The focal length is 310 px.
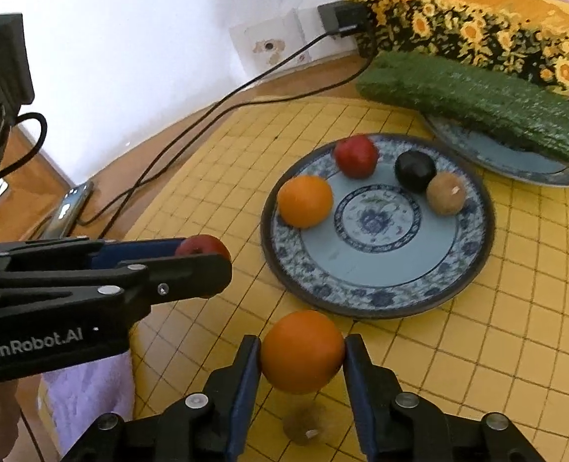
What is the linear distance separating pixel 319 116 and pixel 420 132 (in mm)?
102

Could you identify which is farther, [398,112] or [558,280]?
[398,112]

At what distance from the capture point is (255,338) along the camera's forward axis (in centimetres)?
10.9

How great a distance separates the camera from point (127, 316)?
80 millimetres

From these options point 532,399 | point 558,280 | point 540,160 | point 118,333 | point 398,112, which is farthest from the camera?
point 398,112

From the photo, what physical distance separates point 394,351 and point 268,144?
216mm

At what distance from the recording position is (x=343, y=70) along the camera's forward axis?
358mm

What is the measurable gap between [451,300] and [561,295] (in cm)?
7.4

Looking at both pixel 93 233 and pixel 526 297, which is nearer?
pixel 526 297

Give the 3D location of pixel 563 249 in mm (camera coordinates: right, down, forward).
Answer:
(178, 5, 134)

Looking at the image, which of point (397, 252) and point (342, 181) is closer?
point (397, 252)

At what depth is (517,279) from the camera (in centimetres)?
13.7

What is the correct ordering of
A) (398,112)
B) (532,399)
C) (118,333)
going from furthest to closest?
(398,112)
(532,399)
(118,333)

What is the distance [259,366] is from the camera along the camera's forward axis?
0.106 metres

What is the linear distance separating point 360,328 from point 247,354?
0.077 metres

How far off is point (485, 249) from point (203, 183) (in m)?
0.238

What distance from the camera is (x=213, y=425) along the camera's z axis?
0.066 metres

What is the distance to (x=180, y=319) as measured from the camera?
0.637 ft

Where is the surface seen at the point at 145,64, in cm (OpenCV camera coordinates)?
(-19.0, -23.0, 33.9)

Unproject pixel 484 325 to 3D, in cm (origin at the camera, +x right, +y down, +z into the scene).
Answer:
(10.6, 4.8, 13.0)

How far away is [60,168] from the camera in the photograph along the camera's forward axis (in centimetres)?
39.1

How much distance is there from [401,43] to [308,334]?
1.220ft

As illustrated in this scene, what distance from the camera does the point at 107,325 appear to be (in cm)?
7.1
